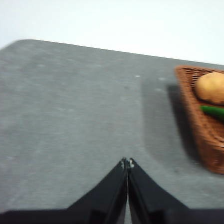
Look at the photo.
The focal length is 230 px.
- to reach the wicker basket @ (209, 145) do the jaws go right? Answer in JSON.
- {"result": true}
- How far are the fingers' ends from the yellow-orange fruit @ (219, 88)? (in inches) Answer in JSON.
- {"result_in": 14.3}
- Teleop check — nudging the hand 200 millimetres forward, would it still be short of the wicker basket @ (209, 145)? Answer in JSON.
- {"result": false}
